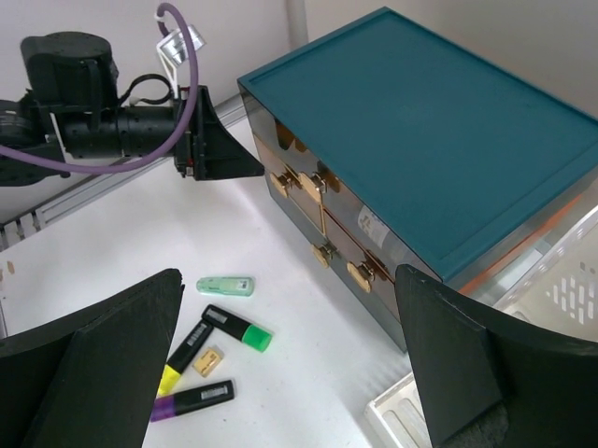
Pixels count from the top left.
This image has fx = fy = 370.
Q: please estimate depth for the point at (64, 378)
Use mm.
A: Approx. 75 mm.
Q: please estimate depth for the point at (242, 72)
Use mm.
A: Approx. 863 mm.
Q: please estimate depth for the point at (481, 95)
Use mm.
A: Approx. 373 mm.
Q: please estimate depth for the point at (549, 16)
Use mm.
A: Approx. 378 mm.
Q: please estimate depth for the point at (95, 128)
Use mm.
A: Approx. 352 mm.
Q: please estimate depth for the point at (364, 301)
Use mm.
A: Approx. 490 mm.
